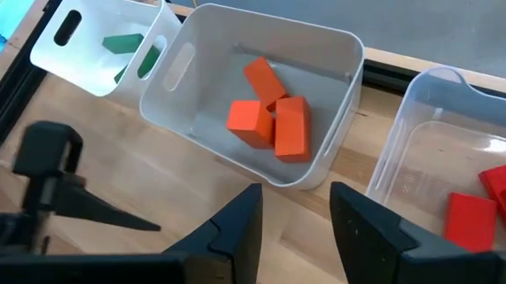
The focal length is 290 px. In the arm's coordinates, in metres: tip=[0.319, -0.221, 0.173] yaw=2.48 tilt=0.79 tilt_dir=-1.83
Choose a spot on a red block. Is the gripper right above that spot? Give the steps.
Red block: at (472, 210)
Spot straight below the gripper: (354, 228)
Offset right in the image: about 0.093 m
Offset up in the image: about 0.010 m
Image right, in the arm's axes = (cos(yaw), sin(yaw)) = (cos(2.48), sin(2.48)) = (-0.789, 0.614)
Image up, in the arm's axes = (-sin(yaw), cos(yaw)) = (-0.614, -0.789)
Move = offset right * image right + offset up * image up = 0.093 * (-0.789, 0.614) + 0.010 * (-0.614, -0.789) = (-0.080, 0.049) m
Target = tip + move = (0.319, -0.221) + (-0.080, 0.049) = (0.239, -0.172) m
Distance to move = sqrt((-0.080)^2 + 0.049^2) = 0.094 m
Lined up (within 0.02 m)? 0.094 >= 0.02, so no
